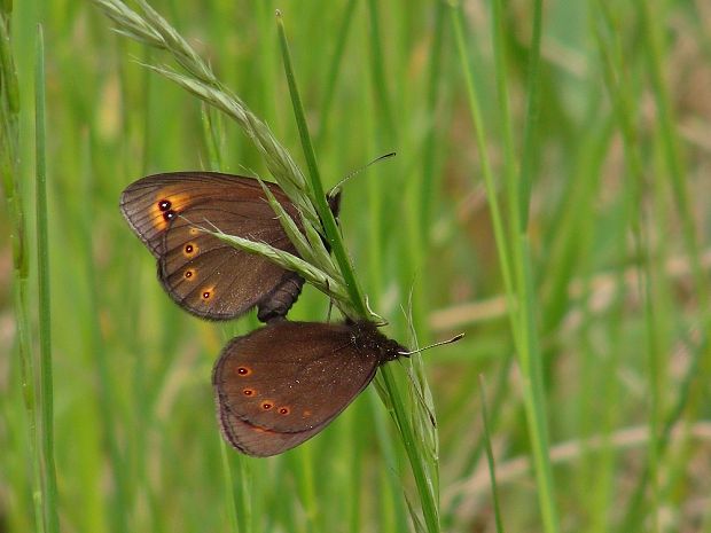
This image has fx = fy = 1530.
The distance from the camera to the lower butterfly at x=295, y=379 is 7 in.
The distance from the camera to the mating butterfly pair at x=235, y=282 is 8 in.
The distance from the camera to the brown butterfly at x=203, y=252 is 8 in.
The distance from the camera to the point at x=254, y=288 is 7 in.
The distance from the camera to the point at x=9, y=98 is 6 in.
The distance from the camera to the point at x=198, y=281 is 8 in.
